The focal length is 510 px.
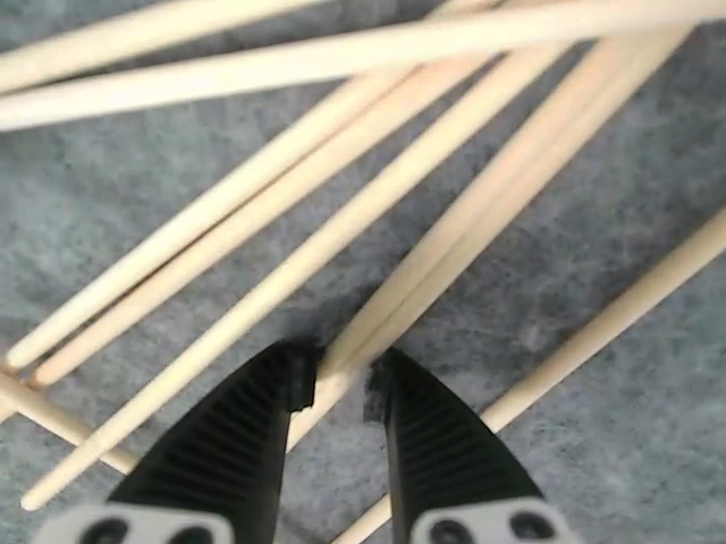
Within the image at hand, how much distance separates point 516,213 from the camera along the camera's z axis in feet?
0.328

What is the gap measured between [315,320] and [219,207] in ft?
0.113

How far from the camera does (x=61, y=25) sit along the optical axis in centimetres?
8.7

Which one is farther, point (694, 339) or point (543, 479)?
point (543, 479)

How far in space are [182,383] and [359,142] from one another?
0.080m

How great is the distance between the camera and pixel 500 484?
0.279ft

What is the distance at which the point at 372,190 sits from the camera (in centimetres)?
9.9

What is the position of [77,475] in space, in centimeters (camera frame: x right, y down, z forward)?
(-8.8, 6.0, 15.3)

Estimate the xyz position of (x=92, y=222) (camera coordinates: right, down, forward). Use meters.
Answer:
(-0.059, -0.011, 0.108)

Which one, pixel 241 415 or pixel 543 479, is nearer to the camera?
pixel 241 415

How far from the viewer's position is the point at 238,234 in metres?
0.106

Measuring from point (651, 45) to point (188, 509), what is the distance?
0.103m

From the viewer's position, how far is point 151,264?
0.111 m

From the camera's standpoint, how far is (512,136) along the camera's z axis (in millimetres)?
92

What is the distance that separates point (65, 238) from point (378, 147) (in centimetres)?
7.1

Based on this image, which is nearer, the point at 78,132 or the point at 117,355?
the point at 78,132

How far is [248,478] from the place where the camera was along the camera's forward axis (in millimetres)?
88

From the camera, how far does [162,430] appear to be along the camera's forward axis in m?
0.144

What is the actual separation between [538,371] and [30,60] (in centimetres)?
12.0

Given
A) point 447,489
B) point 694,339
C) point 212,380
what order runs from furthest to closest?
point 212,380, point 694,339, point 447,489

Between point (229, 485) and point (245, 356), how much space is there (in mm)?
45

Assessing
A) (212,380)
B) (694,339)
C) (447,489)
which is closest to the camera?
(447,489)

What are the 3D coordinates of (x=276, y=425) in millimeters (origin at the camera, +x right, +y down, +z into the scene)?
(-19, 30, 102)
